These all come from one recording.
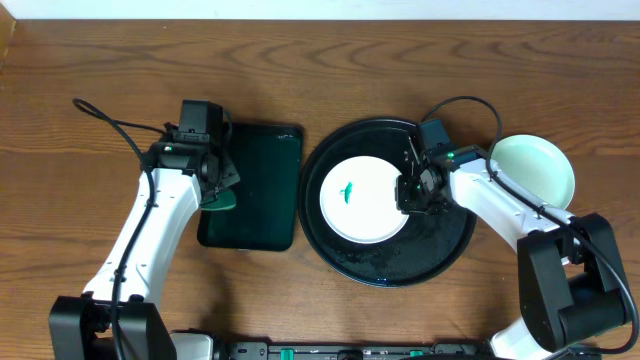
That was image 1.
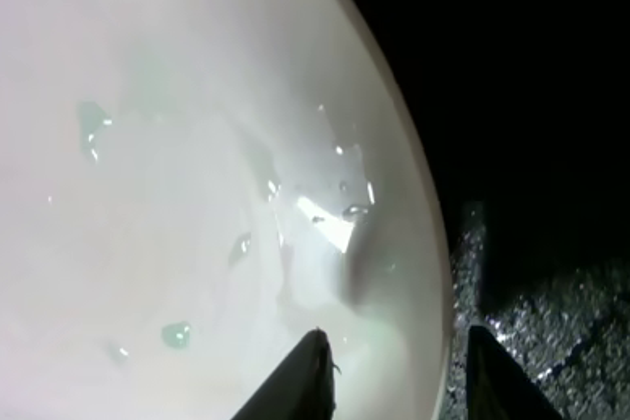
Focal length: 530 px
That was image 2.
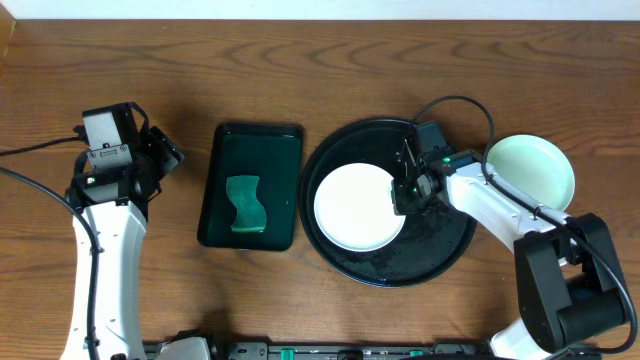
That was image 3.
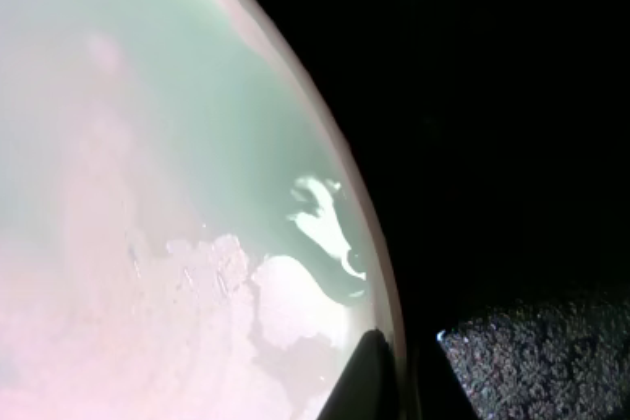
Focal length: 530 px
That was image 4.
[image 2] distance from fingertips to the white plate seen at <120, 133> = 0.07 metres
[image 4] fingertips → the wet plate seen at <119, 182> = 0.07 metres
